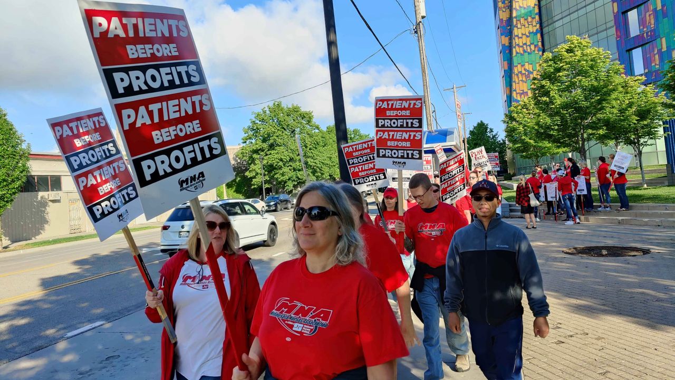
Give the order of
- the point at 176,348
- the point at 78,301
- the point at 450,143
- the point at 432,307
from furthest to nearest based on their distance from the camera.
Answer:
the point at 450,143 > the point at 78,301 > the point at 432,307 > the point at 176,348

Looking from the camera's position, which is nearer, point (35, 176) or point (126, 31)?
point (126, 31)

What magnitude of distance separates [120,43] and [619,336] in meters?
5.58

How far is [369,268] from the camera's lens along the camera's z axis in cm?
342

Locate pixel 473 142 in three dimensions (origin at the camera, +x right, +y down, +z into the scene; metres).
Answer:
(22.45, -7.86, 71.62)

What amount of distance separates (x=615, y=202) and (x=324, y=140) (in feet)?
141

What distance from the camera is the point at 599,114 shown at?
947 inches

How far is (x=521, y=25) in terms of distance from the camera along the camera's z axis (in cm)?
5888

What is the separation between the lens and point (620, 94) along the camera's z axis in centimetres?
2484

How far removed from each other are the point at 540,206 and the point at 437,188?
53.3 feet

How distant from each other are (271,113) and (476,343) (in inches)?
1983

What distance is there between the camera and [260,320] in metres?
2.14

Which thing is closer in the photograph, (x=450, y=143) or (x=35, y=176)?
(x=450, y=143)

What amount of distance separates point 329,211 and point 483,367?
1.89m

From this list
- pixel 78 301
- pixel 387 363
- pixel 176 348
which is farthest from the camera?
pixel 78 301

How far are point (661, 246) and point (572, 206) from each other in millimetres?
5877

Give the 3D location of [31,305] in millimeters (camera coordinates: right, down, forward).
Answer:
(-5663, 2132, 8047)

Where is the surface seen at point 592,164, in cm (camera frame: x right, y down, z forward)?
(2757, -271, 4703)

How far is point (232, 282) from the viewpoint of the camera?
2836 mm

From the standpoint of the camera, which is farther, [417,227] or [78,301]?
[78,301]

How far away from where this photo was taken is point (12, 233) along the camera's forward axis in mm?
24250

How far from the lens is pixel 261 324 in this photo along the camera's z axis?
204 cm

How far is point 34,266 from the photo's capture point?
13.0m
